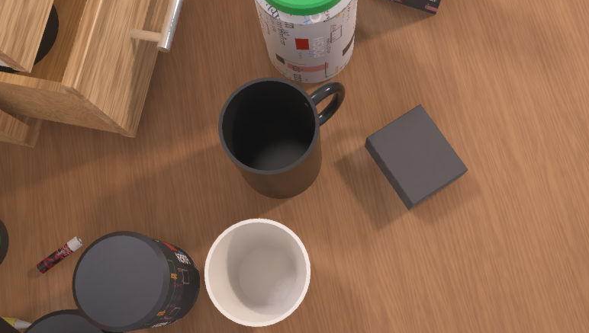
Prompt: how far away is the cup located at (257,272) from the camera in this shot
No need to be exact.
Response: approximately 0.54 meters

Prompt: Find the distance between the battery located at (59,254) and the camera. No need to be exact.
Response: approximately 0.54 meters

Prompt: is the can located at (134,283) further away than 0.8 meters from cam
Response: no

